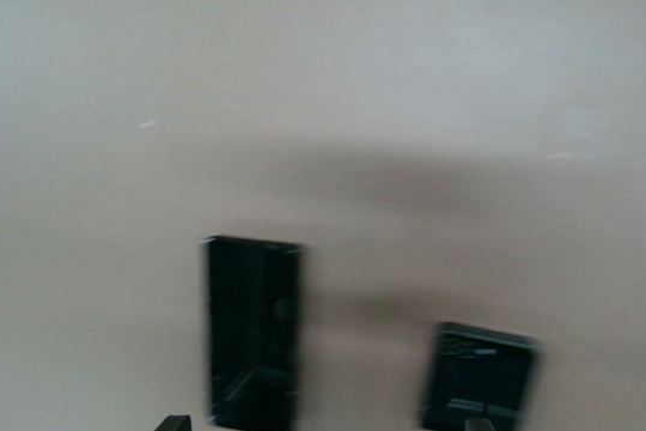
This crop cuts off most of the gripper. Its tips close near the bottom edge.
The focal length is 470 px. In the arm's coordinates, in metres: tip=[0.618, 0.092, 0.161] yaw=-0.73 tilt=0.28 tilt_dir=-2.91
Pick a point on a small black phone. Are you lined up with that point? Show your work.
Small black phone: pixel (479, 383)
Where the gripper would land: (383, 267)
Offset right in the picture ≈ 0.069 m
Offset up in the picture ≈ -0.079 m
Picture right, in the arm's axes = (cos(yaw), sin(yaw)) = (cos(-0.73), sin(-0.73)) = (0.745, -0.667)
Picture up, in the arm's axes = (-sin(yaw), cos(yaw)) = (0.667, 0.745)
Move = offset right * picture right + offset up * picture up = 0.069 * (0.745, -0.667) + (-0.079) * (0.667, 0.745) = (-0.001, -0.105) m
New position = tip + move = (0.618, 0.092) + (-0.001, -0.105) = (0.617, -0.013) m
Length of the move = sqrt((-0.001)^2 + (-0.105)^2) = 0.105 m
Lined up (within 0.02 m)? 0.105 >= 0.02, so no
